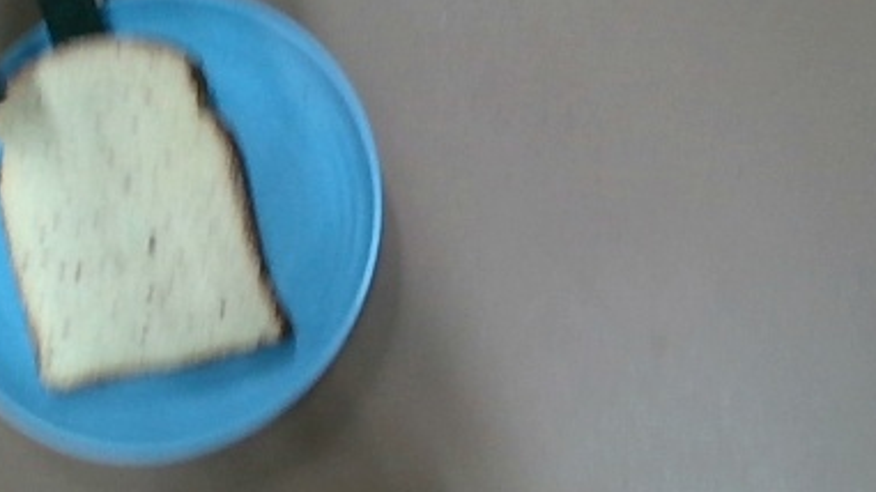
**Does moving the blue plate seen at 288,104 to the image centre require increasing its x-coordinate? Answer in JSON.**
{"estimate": "yes"}

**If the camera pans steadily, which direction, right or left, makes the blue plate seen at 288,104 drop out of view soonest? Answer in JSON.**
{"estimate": "right"}

